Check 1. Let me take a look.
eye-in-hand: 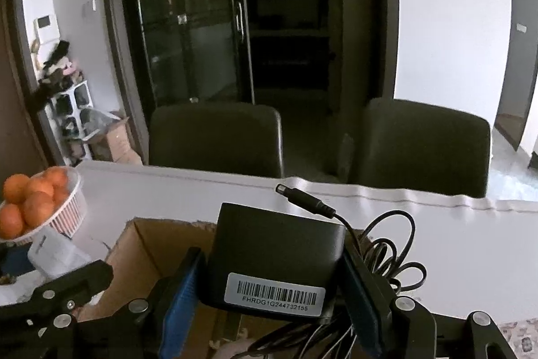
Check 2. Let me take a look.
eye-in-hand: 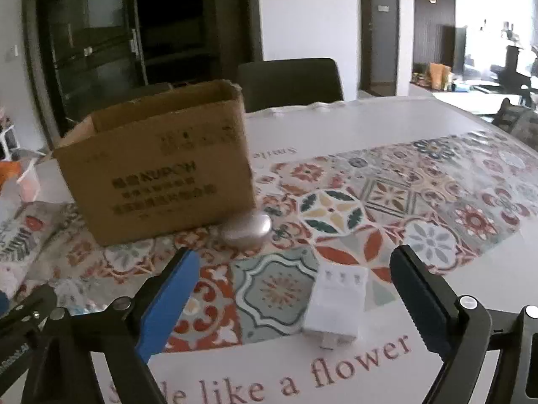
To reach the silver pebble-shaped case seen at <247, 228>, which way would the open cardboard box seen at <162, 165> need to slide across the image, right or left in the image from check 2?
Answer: right
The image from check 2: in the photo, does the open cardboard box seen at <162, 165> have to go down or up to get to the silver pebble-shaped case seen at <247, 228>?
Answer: down
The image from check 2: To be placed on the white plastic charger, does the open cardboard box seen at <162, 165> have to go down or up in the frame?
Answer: down
